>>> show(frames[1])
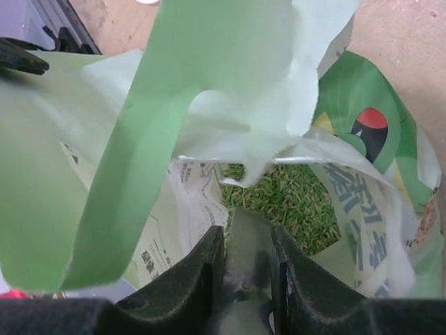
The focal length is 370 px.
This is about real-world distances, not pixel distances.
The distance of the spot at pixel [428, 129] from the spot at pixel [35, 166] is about 0.249 m.
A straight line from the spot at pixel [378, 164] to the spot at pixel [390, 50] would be 0.118 m long.
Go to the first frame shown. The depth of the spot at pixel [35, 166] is 0.119 m.
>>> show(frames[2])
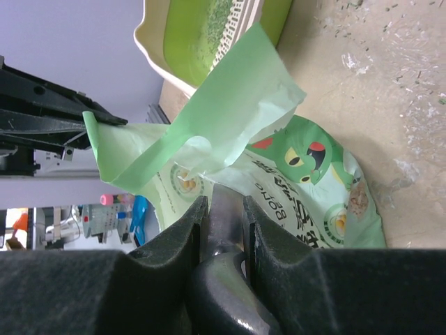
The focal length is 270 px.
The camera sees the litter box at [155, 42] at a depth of 0.655 m.
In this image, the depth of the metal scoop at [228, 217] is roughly 0.129 m.
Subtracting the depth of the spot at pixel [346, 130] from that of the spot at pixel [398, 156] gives -0.054 m.
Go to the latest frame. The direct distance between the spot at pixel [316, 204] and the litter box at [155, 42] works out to 0.571 m.
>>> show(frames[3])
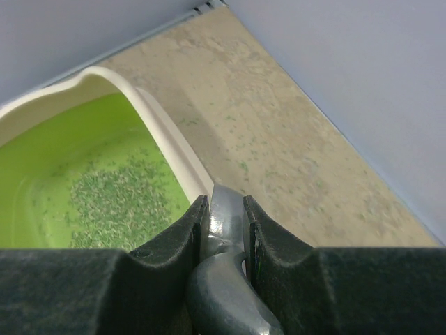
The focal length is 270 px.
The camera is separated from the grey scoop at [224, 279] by 0.070 m.
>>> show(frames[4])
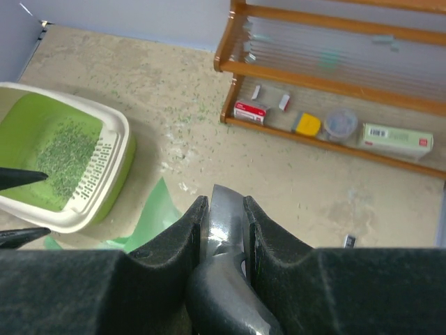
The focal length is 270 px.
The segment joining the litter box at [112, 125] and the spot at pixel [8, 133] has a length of 0.321 m.
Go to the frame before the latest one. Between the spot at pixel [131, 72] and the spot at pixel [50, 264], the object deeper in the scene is the spot at pixel [131, 72].
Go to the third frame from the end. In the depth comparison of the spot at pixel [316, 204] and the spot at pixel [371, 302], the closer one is the spot at pixel [371, 302].
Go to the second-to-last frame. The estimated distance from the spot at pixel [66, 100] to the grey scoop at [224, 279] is 0.376 m.
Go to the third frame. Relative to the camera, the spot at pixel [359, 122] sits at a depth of 0.425 m.
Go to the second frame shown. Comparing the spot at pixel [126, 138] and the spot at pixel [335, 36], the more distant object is the spot at pixel [335, 36].
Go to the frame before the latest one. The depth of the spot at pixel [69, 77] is 0.541 m.
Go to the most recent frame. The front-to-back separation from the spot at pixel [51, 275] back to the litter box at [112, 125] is 0.534 m.
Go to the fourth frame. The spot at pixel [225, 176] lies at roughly 0.597 m from the camera.
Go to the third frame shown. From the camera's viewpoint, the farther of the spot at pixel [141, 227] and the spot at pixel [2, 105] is the spot at pixel [2, 105].
